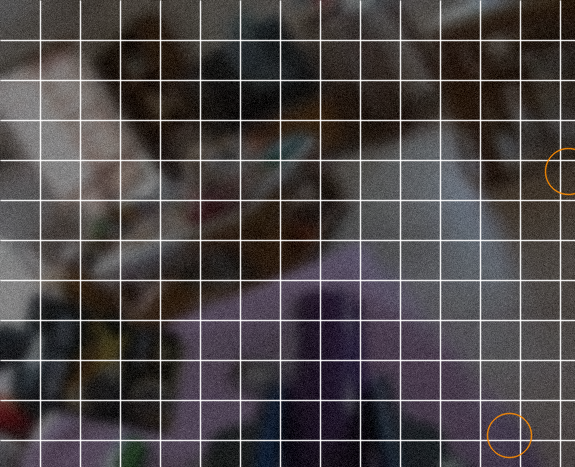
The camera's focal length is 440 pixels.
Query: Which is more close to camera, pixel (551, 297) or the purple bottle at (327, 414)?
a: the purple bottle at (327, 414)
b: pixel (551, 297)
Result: a
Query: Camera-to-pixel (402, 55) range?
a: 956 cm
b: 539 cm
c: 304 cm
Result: c
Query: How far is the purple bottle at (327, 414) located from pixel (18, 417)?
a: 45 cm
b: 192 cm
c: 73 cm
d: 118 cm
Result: d
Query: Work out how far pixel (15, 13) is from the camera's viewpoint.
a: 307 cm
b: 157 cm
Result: a
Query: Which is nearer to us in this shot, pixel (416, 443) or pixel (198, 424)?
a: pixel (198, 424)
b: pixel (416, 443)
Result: b
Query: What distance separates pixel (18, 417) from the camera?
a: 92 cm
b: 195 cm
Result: a
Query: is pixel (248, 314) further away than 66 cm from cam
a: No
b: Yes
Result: a
